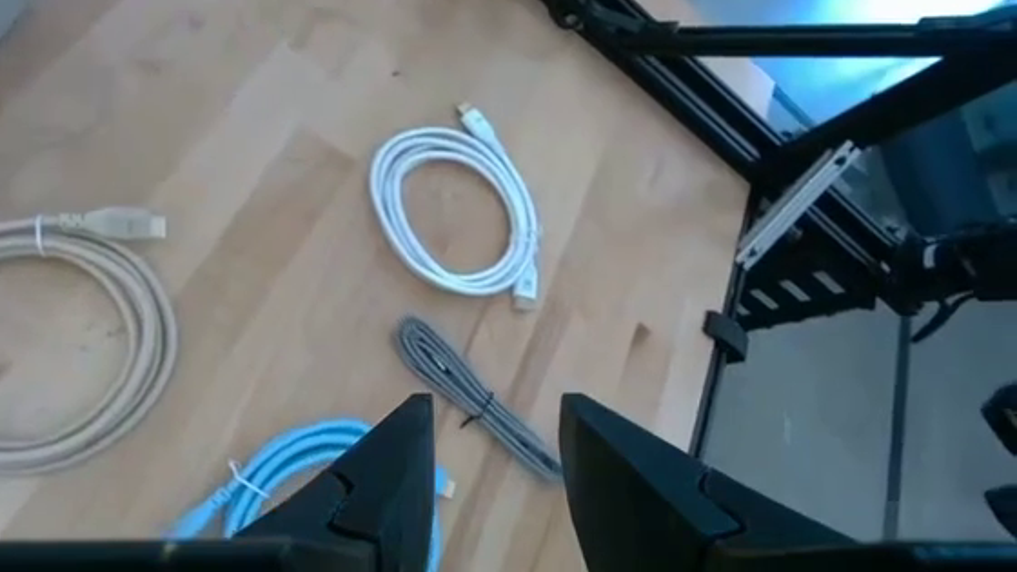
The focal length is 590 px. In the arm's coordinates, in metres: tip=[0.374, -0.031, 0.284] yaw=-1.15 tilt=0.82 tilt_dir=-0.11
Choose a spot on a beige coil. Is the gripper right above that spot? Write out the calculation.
Beige coil: at (9, 342)
Where the gripper would land: (234, 481)
Gap right in the picture ≈ -0.124 m
Gap up in the picture ≈ 0.070 m
Picture right, in the arm's axes = (cos(yaw), sin(yaw)) = (cos(-1.15), sin(-1.15)) = (0.408, -0.913)
Picture up, in the arm's axes = (-sin(yaw), cos(yaw)) = (0.913, 0.408)
Move = gap right · picture right + gap up · picture up = -0.124 · (0.408, -0.913) + 0.070 · (0.913, 0.408) = (0.013, 0.142) m
Target = tip + move = (0.374, -0.031) + (0.013, 0.142) = (0.387, 0.111) m
Length of the move = √(0.013² + 0.142²) = 0.143 m
Lined up (within 0.02 m)? 0.143 ≥ 0.02, so no
